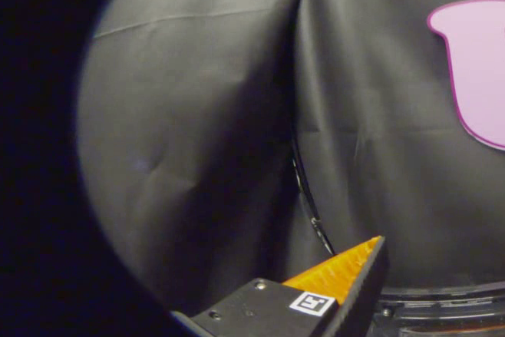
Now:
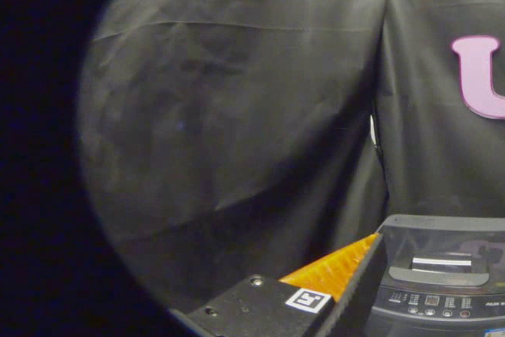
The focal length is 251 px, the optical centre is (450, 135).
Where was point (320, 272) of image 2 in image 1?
on the gripper
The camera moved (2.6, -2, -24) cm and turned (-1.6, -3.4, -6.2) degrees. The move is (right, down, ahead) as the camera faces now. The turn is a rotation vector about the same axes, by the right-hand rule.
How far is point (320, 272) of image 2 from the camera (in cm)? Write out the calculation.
In image 1: it moves with the camera, so can't triangulate
Depth ≈ 8.6 cm
